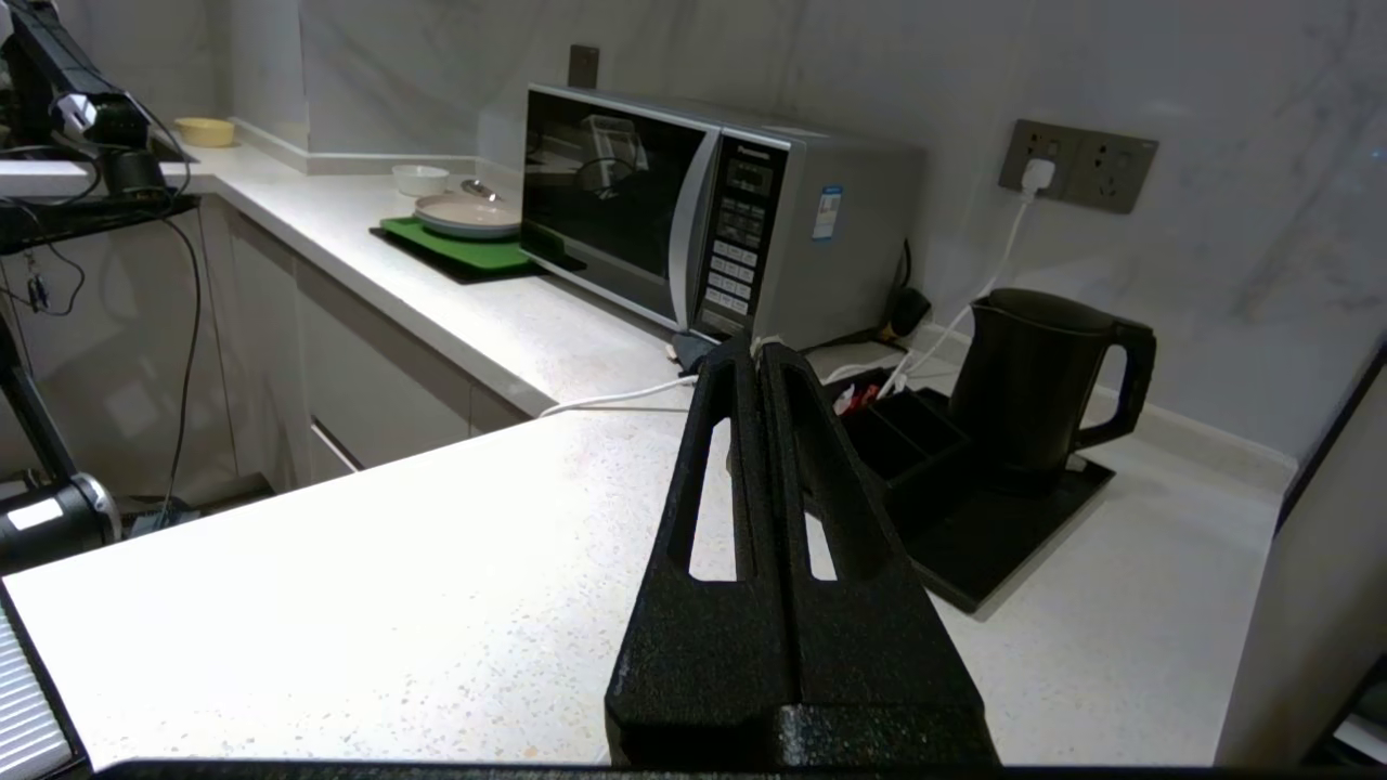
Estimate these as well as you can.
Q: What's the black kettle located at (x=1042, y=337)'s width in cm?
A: About 18.2 centimetres
